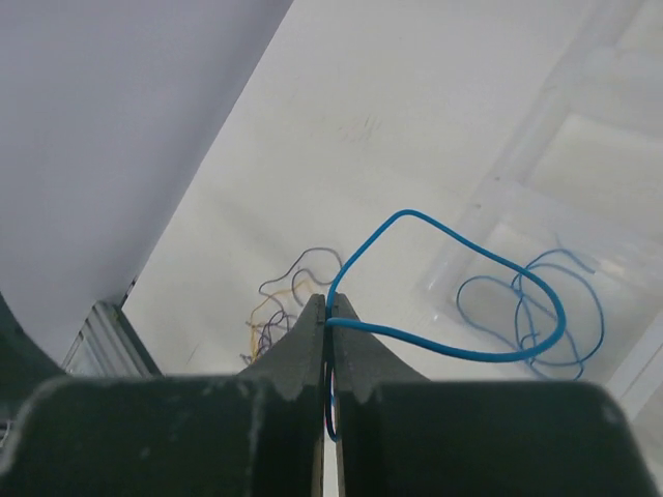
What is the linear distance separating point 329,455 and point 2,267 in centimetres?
73.6

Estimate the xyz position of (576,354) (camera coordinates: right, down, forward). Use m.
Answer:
(0.204, 0.084, 0.335)

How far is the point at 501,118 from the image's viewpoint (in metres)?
0.415

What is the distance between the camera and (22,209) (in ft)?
1.985

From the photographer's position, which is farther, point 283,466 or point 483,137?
point 483,137

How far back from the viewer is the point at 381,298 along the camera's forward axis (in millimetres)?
448

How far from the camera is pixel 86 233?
690 mm

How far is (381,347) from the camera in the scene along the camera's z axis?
0.095 metres

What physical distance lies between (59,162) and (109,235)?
0.158m

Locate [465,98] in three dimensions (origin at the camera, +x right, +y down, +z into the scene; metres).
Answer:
(0.146, -0.171, 0.442)

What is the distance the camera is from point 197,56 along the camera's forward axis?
0.662 m

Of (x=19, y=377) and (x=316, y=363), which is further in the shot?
(x=19, y=377)

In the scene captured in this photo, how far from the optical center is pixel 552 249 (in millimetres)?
359

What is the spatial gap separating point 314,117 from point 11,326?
1.387 ft

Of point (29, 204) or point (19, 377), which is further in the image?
point (29, 204)

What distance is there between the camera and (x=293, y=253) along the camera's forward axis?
52.9 centimetres

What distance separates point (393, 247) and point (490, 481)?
428 millimetres
